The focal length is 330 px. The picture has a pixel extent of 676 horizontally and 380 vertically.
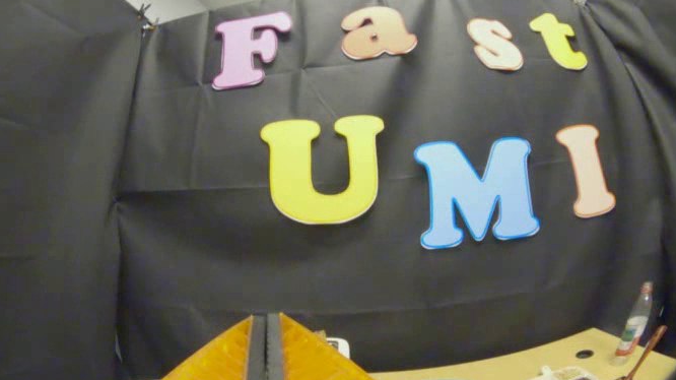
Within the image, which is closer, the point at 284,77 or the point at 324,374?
the point at 324,374

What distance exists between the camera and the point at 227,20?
103.2 cm

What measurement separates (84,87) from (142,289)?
77.6cm

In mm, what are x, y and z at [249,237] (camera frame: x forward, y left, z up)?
(852, 239, -149)

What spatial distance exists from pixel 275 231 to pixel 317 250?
12.7cm

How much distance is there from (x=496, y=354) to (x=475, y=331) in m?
0.127

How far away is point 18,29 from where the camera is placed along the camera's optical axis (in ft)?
1.465

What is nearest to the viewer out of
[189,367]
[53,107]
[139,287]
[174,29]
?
[189,367]

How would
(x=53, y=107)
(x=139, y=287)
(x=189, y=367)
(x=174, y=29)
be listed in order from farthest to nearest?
(x=174, y=29) > (x=139, y=287) > (x=53, y=107) > (x=189, y=367)

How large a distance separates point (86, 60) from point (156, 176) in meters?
0.536

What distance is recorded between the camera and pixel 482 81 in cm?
84.4

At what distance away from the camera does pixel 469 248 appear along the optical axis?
786 mm

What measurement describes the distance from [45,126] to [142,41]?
0.710 metres

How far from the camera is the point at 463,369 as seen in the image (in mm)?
690

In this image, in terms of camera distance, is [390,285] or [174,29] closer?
[390,285]

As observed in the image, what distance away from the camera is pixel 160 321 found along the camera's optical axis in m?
0.817

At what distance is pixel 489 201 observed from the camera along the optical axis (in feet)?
2.577

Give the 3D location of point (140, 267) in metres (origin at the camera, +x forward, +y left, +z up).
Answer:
(0.847, 0.600, -0.289)

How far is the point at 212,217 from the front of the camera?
86.6 centimetres

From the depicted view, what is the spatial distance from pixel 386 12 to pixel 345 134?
1.702ft

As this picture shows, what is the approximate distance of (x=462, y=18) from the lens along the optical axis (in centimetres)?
89.1

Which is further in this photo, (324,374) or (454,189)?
(454,189)

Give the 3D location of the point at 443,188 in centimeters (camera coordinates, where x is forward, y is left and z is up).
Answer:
(81.7, -27.7, 0.2)
